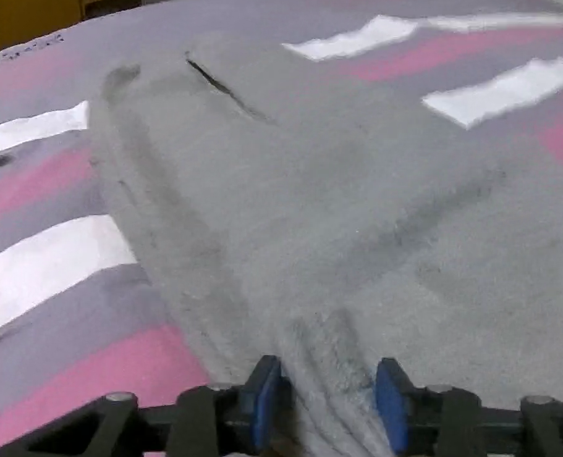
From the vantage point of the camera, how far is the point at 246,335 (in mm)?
158

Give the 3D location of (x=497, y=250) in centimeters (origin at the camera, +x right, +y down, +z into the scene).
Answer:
(9.6, 0.9, 18.6)

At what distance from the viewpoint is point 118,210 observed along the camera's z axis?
0.222 m

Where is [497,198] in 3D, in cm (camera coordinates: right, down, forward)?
(11.8, -1.8, 23.1)

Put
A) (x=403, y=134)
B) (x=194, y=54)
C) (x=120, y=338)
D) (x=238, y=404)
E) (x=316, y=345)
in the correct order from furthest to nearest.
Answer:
(x=194, y=54) → (x=403, y=134) → (x=120, y=338) → (x=316, y=345) → (x=238, y=404)

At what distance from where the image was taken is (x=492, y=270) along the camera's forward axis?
177mm

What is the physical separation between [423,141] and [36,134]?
0.938 ft

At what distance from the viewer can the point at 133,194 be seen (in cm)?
22.3

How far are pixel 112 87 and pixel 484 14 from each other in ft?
2.006

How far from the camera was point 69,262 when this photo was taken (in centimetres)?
21.0

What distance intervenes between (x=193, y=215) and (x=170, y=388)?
83 millimetres

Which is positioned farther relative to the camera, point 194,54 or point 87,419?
point 194,54

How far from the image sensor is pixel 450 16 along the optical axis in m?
0.601

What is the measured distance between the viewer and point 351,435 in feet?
0.405

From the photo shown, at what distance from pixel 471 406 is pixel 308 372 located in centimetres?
6.4

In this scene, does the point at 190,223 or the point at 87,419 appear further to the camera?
the point at 190,223

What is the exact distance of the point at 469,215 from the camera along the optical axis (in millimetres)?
221
